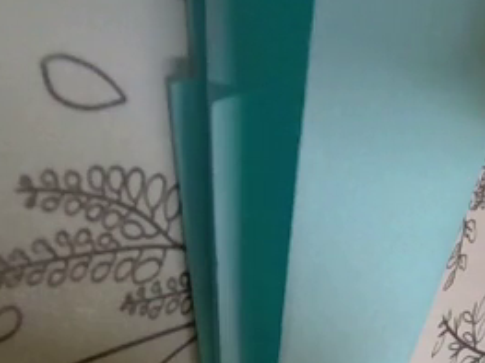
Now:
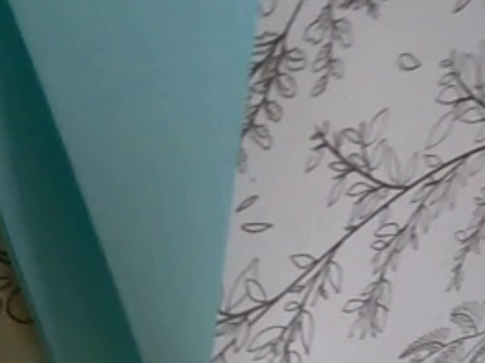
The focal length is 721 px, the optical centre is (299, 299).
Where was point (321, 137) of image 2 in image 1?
[446, 323]
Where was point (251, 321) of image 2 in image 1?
out of view
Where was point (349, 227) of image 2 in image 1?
out of view
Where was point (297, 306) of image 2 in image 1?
out of view
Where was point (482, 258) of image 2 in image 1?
out of view
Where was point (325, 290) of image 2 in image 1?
out of view
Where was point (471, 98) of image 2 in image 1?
out of view
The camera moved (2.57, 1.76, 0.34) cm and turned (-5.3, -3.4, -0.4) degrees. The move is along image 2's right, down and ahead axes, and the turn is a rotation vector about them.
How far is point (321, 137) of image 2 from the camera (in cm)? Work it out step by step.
In image 1: (446, 323)
Lens distortion: small
With the camera's turn undone = (446, 323) rotated by (5.3, 3.4, 0.4) degrees = (491, 257)
Parallax in x = 491 − 321 = 170 px
Pixels from centre = 491 − 299 = 192 px
Depth = (focal length × move right − pixels from centre × move ahead) / parallax = (721 × 2.57 − 192 × 0.34) / 170 = (1852.97 − 65.28) / 170 = 1787.69 / 170 = 10.5 cm
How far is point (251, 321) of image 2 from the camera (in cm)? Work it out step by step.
In image 1: out of view, so can't triangulate
Estimated depth ≈ 11.0 cm
